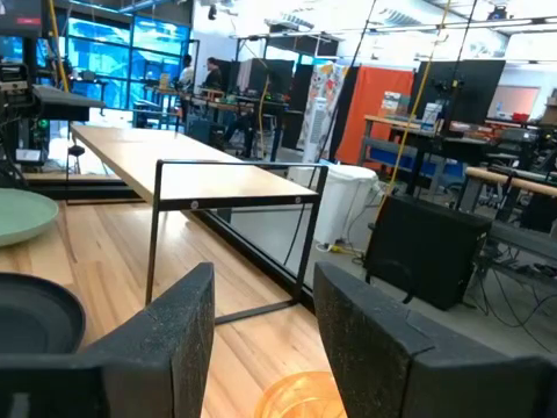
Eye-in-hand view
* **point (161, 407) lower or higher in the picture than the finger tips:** lower
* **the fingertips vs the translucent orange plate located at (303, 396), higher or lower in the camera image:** higher
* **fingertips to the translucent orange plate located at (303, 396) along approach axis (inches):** 6.2
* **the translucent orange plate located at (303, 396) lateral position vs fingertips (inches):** right 2.0
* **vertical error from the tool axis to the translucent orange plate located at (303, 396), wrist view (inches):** down 8.4
